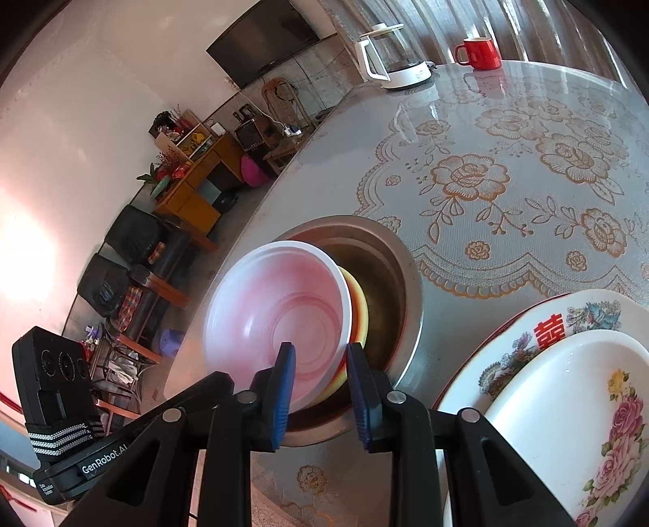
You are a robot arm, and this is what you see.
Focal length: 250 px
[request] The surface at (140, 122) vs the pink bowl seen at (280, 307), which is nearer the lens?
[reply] The pink bowl seen at (280, 307).
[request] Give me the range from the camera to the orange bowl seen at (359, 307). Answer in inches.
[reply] Approx. 5.7 inches.
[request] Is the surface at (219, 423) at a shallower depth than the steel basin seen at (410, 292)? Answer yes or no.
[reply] Yes.
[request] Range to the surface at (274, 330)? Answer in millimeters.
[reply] Approx. 189 millimeters.
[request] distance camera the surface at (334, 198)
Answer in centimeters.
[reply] Approx. 31.3 centimeters.
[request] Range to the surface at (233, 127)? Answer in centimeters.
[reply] Approx. 228.3 centimeters.
